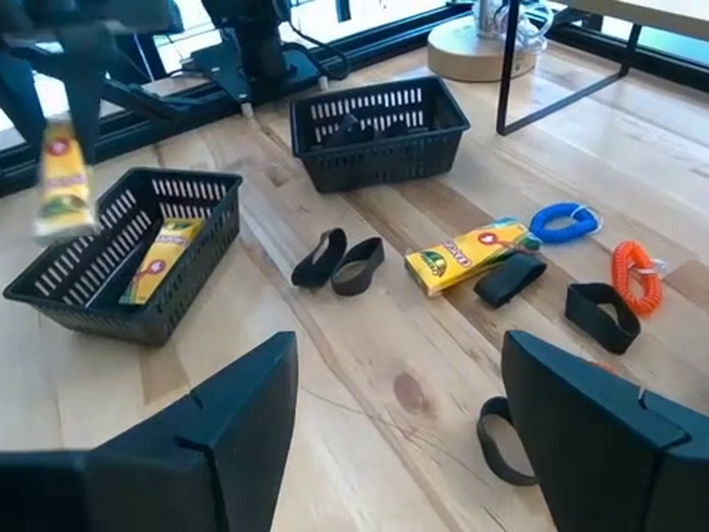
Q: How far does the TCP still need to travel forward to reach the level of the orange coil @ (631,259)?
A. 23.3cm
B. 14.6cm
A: A
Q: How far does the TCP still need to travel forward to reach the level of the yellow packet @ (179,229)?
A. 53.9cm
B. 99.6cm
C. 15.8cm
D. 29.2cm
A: D
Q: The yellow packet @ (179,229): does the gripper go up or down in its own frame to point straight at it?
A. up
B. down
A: B
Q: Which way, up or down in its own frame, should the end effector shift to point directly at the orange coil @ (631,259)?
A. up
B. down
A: B
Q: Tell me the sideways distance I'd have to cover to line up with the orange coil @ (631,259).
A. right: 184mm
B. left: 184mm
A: A
